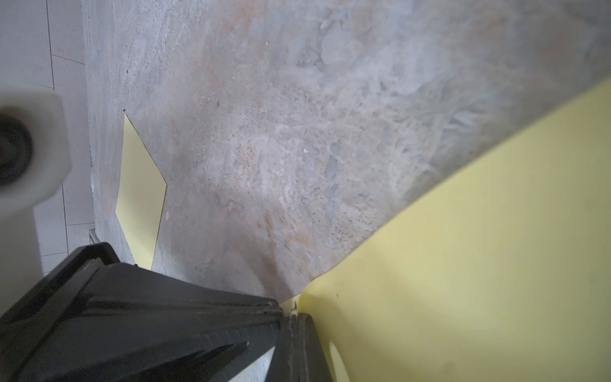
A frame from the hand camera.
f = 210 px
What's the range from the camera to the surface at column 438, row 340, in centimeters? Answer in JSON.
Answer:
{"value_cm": 6.2}
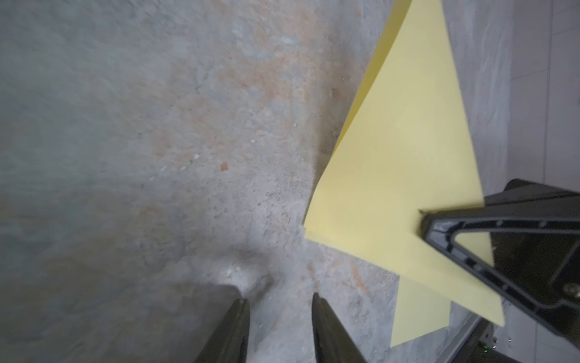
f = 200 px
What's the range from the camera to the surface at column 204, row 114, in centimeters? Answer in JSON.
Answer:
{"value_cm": 8.2}
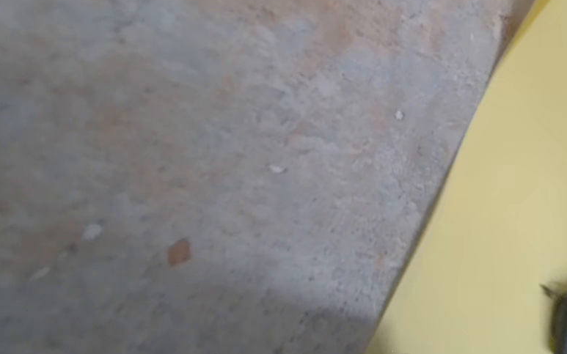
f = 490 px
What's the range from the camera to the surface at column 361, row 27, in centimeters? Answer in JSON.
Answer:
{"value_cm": 8.2}
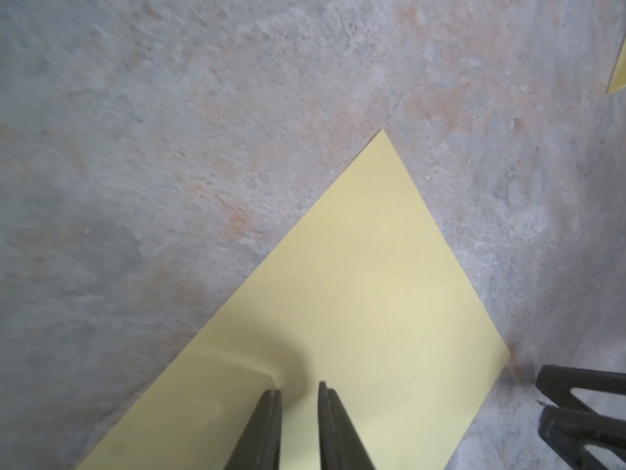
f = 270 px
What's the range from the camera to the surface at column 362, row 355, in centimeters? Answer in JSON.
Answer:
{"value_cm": 10.4}
